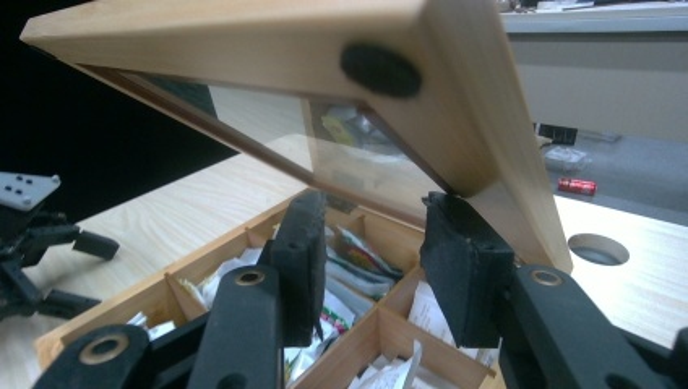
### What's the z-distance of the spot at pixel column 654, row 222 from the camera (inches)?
around 14.3 in

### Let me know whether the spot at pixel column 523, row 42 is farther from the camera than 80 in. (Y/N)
N

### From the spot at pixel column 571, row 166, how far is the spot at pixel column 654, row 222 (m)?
around 1.537 m

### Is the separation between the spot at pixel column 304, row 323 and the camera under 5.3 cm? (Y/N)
N

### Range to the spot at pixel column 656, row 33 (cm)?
around 108.6 cm

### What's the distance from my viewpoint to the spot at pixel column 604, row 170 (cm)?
around 165.0 cm

